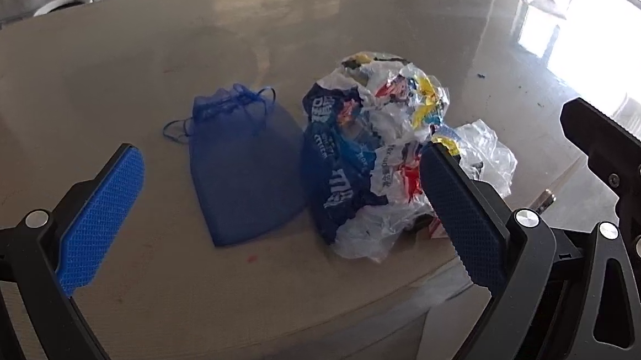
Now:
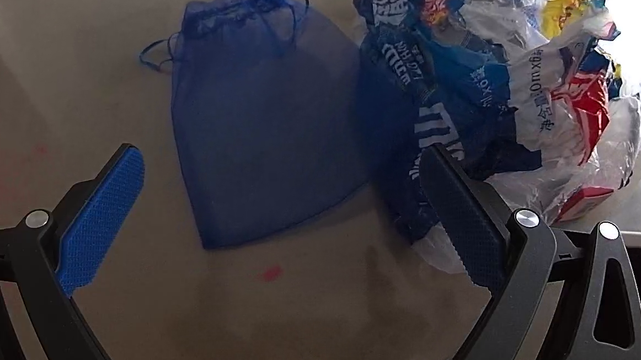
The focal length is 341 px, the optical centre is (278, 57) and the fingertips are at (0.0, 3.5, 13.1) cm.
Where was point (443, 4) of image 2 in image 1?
[350, 111]
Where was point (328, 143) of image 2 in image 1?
[284, 186]
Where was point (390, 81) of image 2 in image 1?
[318, 154]
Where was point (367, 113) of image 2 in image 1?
[307, 169]
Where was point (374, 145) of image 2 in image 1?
[310, 186]
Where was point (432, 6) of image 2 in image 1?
[345, 111]
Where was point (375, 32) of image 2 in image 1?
[311, 126]
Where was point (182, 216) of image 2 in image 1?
[201, 229]
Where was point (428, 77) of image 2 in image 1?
[336, 154]
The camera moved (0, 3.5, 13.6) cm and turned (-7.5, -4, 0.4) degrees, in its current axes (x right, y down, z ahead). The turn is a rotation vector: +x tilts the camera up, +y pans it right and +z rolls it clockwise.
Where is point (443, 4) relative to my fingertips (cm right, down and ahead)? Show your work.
Same point in image 1: (350, 111)
Lens distortion: too large to triangulate
Depth by eye ≈ 15.8 cm
Right of the camera ≈ 8.4 cm
Down from the camera ≈ -2.7 cm
From the fingertips = (right, down, depth) − fingertips = (8.4, -2.7, 15.8) − (0.0, 3.5, 13.1) = (8.4, -6.2, 2.7) cm
Between the fingers? no
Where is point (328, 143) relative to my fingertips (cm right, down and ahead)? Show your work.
Same point in image 1: (284, 186)
Lens distortion: too large to triangulate
Depth by eye ≈ 18.7 cm
Right of the camera ≈ 2.8 cm
Down from the camera ≈ 4.9 cm
From the fingertips = (right, down, depth) − fingertips = (2.8, 4.9, 18.7) − (0.0, 3.5, 13.1) = (2.8, 1.4, 5.6) cm
Between the fingers? no
